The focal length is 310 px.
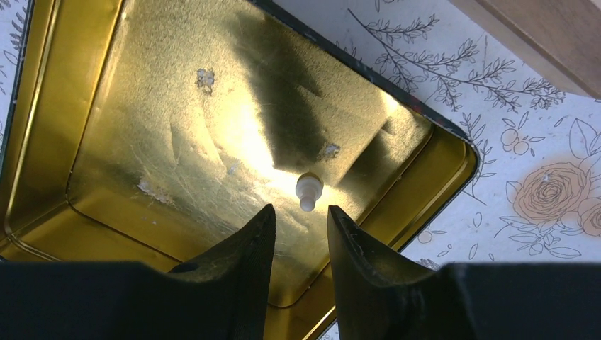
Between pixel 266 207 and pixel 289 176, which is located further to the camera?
pixel 289 176

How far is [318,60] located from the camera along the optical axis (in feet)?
0.505

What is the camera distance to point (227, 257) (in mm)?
82

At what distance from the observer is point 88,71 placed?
152 mm

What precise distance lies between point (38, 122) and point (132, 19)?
0.214ft

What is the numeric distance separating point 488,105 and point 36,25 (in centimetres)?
20.3

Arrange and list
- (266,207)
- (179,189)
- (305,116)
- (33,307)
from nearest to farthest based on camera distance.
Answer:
1. (33,307)
2. (266,207)
3. (305,116)
4. (179,189)

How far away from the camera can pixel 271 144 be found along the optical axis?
174 millimetres

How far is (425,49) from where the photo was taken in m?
0.154

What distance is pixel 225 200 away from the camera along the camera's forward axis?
0.627 ft

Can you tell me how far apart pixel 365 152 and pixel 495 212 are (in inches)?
3.68

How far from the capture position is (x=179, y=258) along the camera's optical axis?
0.211 meters

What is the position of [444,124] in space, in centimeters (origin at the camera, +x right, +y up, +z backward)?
(5.3, 1.9, -11.5)

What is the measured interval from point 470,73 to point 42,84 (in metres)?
0.198

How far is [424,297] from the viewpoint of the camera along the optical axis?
38 mm

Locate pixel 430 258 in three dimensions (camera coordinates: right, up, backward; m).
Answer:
(0.086, -0.058, -0.206)

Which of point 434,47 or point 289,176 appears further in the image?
point 289,176

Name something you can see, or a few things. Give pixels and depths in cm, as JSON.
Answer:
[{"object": "gold tin", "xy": [177, 92], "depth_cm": 16.4}]
